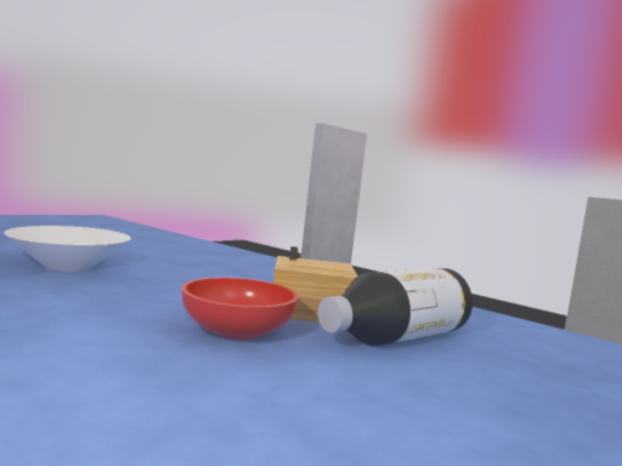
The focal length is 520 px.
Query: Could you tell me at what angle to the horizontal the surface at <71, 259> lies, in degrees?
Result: 42
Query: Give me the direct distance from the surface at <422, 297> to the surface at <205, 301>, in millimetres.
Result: 195
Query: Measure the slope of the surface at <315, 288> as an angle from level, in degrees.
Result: 90
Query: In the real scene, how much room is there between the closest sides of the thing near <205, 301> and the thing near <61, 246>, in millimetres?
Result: 175
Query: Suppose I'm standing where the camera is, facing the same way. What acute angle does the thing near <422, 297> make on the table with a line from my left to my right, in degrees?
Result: 40
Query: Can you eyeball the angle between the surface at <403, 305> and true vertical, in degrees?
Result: 21
